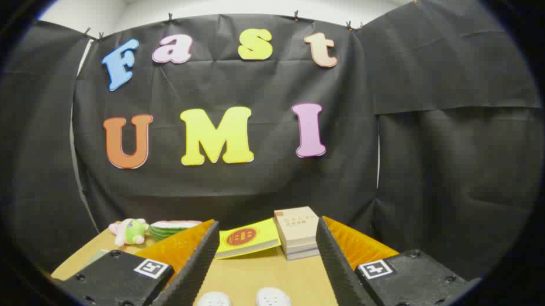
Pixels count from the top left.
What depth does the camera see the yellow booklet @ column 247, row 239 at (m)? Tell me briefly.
That's 0.650m.
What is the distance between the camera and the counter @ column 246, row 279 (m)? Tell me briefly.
0.505m or so.
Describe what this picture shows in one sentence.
A gripper with two orange-and-black fingers faces a table holding a yellow booklet, a thick pale book-like object and some toys, with colourful letters on a black cloth backdrop behind.
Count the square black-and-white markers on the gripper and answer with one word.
Two
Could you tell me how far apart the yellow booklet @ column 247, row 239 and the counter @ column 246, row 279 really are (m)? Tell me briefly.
I'd say 0.186m.
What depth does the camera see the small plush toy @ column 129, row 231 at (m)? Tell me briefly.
About 0.579m.
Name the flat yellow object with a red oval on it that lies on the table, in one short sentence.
It looks like a booklet.
